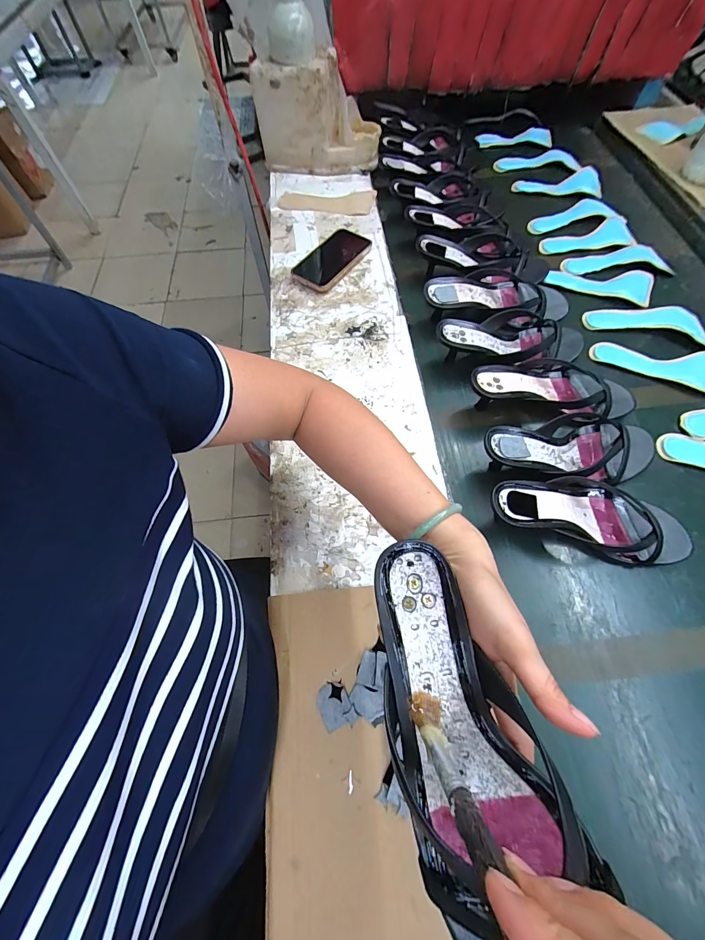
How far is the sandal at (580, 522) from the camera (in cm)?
42.8
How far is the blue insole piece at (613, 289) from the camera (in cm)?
67.7
